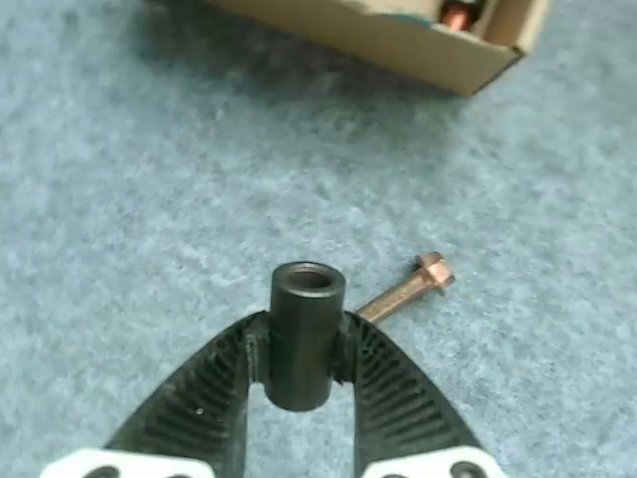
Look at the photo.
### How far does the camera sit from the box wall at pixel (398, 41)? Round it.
Depth: 0.16 meters.

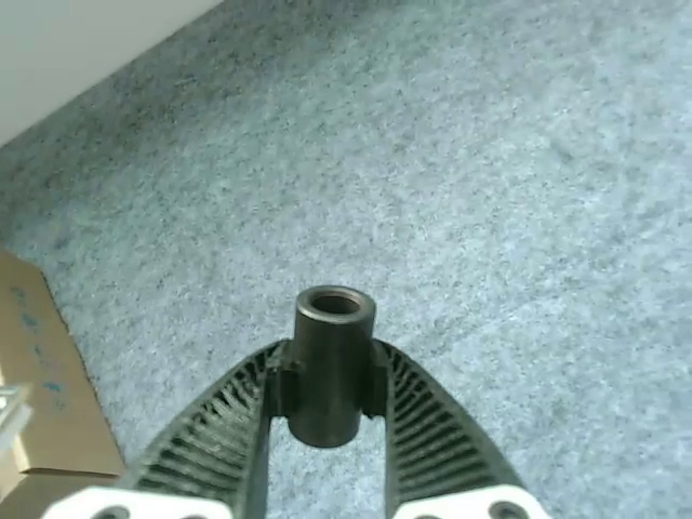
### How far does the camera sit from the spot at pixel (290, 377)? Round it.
Depth: 0.11 meters.

